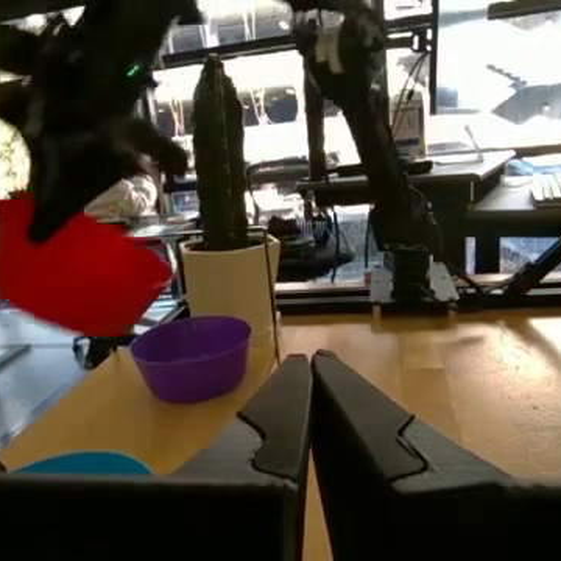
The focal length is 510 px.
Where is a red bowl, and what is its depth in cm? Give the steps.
Pixel: (74, 270)
Edges: (52, 325), (91, 218)
Apparent span = √((91 - 52)² + (325 - 218)²) = 114 px
Actual span ≈ 8.3 cm
Distance = focal length × actual span / apparent span = 510 × 8.3 / 114 = 37.1 cm
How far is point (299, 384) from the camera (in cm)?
8.5
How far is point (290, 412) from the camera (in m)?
0.074
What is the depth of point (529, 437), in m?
0.436
